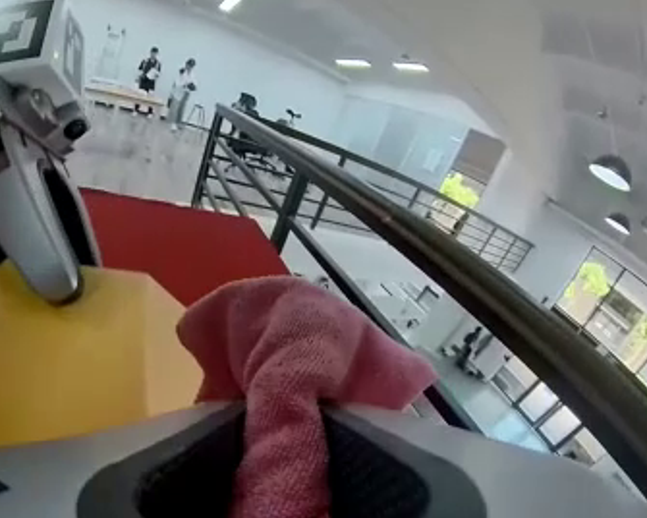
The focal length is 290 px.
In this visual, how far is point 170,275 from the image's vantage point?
19.77 inches

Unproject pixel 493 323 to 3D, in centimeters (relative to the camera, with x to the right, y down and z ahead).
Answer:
(26.6, 10.0, 42.6)

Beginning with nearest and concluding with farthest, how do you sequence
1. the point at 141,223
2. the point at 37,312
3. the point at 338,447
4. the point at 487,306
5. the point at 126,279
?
1. the point at 338,447
2. the point at 37,312
3. the point at 126,279
4. the point at 487,306
5. the point at 141,223

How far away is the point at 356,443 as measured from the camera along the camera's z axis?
0.075 meters

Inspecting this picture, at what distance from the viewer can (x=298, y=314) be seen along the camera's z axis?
0.113 metres

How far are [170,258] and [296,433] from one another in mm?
555

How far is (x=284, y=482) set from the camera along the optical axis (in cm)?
7.2

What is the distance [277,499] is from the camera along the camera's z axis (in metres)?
0.068

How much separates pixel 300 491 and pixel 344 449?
0.018 meters

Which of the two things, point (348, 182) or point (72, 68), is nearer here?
point (72, 68)

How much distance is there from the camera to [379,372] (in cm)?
11.7

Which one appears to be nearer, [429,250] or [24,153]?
[24,153]

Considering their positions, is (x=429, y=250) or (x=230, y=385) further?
(x=429, y=250)

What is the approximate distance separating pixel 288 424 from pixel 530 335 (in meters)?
0.428

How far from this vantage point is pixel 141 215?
615 millimetres

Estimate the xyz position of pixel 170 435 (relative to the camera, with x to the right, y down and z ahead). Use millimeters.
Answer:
(-41, 49, 66)

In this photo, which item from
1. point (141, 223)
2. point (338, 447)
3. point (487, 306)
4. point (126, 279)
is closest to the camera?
point (338, 447)

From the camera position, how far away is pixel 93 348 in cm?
12.1

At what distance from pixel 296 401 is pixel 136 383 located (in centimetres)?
9.4

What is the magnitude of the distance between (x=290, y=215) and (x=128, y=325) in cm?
85.8

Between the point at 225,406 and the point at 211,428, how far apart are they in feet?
0.060

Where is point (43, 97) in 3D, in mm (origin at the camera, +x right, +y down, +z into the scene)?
(-167, -100, 115)

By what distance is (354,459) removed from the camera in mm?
74
